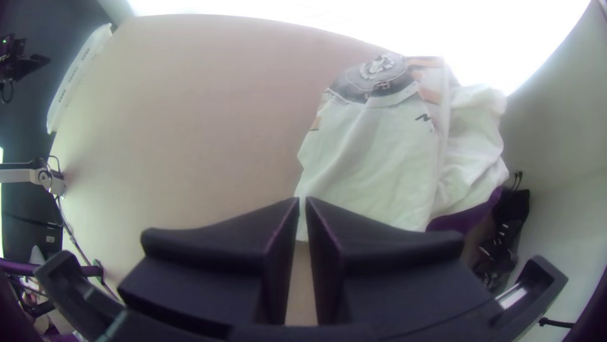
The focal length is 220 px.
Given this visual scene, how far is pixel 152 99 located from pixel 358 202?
1.552ft

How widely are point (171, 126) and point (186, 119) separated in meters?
0.038

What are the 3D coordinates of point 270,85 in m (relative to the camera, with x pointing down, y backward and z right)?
(-0.110, -0.388, -0.063)

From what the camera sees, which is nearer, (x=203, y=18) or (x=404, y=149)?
(x=404, y=149)

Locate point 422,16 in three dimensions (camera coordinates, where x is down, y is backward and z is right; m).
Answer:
(-0.356, -0.456, 0.327)

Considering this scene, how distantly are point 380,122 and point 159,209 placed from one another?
390 mm

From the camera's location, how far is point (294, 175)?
1.089 feet

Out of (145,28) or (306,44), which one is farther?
(145,28)

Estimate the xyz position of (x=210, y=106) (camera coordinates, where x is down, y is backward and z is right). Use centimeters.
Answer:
(-7.4, -38.2, -17.7)

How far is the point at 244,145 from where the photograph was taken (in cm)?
35.2

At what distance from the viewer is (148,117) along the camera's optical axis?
0.387 m

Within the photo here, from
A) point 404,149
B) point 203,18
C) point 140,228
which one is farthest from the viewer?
point 203,18

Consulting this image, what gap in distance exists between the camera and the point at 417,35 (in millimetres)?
519

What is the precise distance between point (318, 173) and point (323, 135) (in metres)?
0.049

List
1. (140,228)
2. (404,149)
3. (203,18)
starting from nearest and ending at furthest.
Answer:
(404,149) < (140,228) < (203,18)

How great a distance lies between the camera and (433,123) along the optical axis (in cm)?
20.3

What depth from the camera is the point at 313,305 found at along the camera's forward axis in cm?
26.3

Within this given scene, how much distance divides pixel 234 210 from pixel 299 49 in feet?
1.074

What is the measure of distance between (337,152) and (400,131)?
0.074 metres

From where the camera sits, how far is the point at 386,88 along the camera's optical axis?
0.769ft

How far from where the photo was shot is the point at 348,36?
42.2 cm

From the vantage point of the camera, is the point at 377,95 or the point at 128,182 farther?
the point at 128,182

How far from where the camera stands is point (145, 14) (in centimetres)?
55.9
